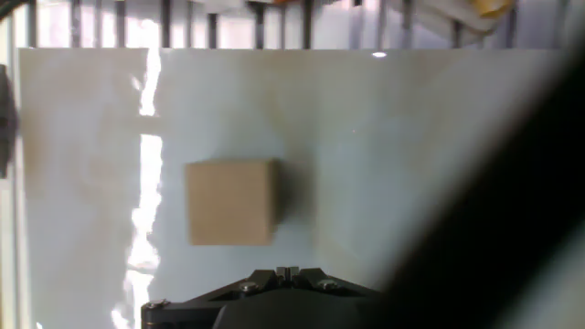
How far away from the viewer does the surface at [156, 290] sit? I'd say 33.0 cm.
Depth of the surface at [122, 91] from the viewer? 32.8 cm from the camera.
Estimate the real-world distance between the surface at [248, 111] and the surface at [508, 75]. approx 19.7 cm
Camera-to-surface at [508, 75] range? The depth is 30.8 cm.
